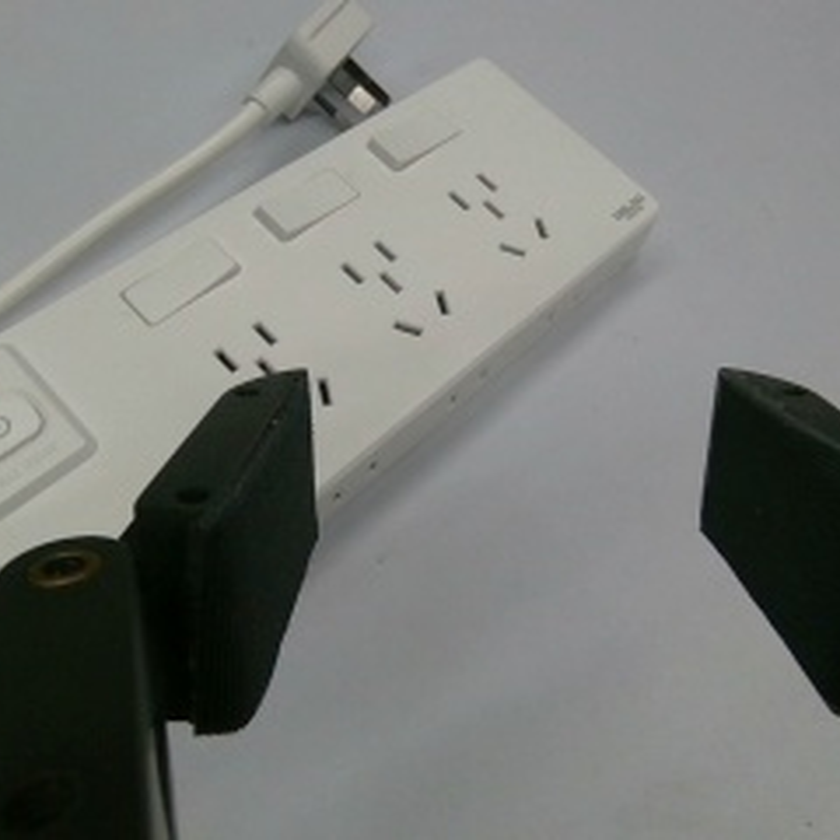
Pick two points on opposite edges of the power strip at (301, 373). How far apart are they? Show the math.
Actual size ~ 8.8 cm
Opposite edges: (209, 215), (366, 484)
Apparent size = sqrt((366 - 209)**2 + (484 - 215)**2) = 311 px
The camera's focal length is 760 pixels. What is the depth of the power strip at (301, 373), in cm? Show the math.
Distance from the camera = focal length * actual size / apparent size = 760 * 8.8 / 311 = 21.5 cm
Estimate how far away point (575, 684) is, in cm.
20.1
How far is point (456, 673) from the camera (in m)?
0.197
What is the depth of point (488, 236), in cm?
22.8
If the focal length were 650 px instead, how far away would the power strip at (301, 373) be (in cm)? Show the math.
Distance from the camera = focal length * actual size / apparent size = 650 * 8.8 / 311 = 18.4 cm
